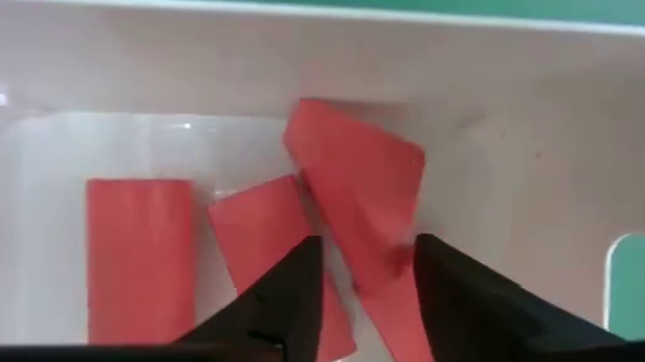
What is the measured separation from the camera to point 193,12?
66mm

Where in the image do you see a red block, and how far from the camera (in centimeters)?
[361, 208], 12.3 centimeters

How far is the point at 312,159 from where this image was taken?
0.125 meters

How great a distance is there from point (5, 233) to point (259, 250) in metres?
0.086

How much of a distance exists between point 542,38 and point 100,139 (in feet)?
0.437

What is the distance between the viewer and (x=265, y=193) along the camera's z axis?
0.133m

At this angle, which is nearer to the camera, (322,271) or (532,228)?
(322,271)

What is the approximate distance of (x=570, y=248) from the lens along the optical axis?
4.56 inches

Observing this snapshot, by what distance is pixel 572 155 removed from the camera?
114 millimetres

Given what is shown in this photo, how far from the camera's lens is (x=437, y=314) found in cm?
8.8

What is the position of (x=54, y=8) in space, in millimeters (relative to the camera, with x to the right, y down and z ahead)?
(-42, -27, 67)

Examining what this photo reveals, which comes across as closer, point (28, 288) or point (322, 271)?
point (322, 271)

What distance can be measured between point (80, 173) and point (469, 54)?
127 mm

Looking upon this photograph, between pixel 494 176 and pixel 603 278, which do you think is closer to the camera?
pixel 603 278

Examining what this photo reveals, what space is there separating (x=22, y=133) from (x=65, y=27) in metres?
0.087

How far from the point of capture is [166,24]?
0.071 m

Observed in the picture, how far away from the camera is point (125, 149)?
143 mm

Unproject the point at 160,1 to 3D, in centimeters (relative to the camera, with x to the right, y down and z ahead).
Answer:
(-2.5, -2.8, 6.6)
